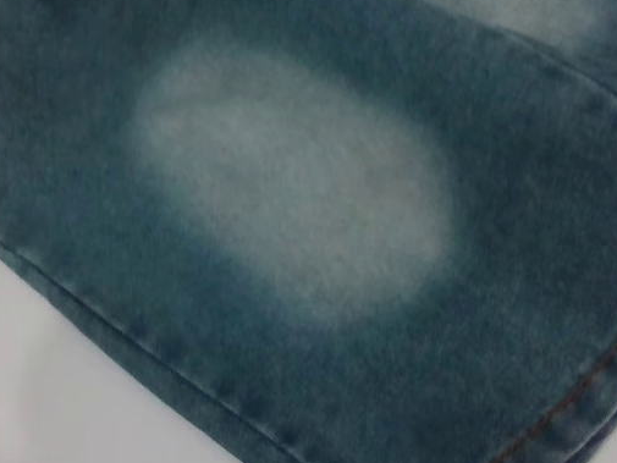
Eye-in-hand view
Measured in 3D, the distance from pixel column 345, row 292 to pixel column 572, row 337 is 8.8 cm.
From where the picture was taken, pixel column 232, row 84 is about 35.4 cm away.
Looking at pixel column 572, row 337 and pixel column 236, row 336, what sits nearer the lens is pixel column 572, row 337.
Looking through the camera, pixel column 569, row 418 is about 25.6 cm away.
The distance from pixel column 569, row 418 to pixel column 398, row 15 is 17.6 cm.
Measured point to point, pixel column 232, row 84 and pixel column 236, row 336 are 12.2 cm apart.
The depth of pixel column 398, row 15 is 31.8 cm.
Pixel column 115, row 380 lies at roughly 32.8 cm from the camera.
